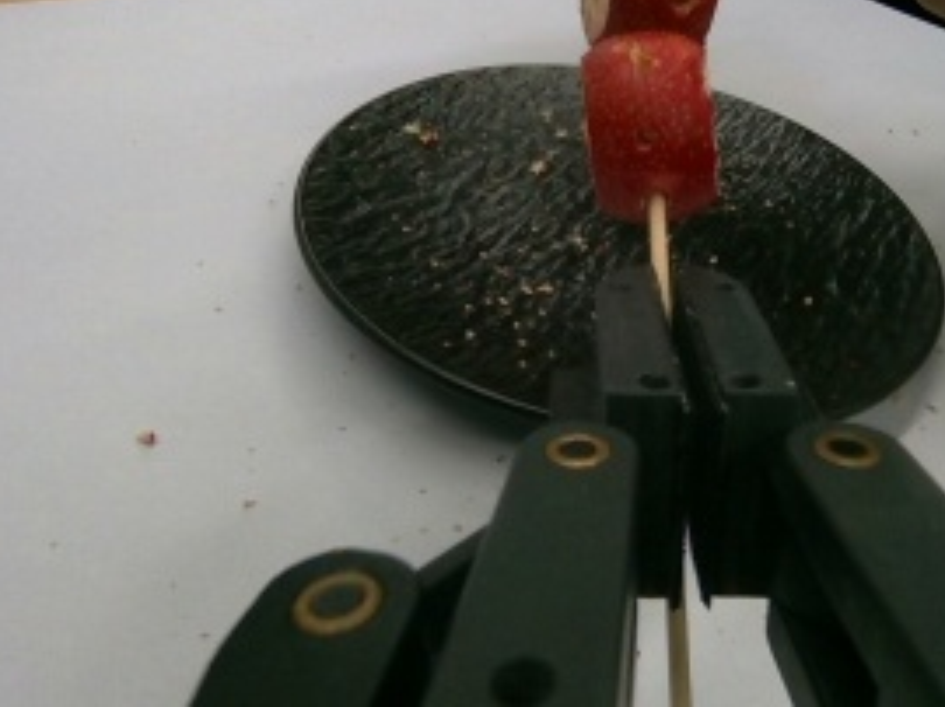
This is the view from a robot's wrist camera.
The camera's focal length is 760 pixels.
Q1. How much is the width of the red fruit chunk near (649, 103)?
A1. Approximately 1.9 cm

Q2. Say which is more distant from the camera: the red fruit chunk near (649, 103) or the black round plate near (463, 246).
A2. The black round plate

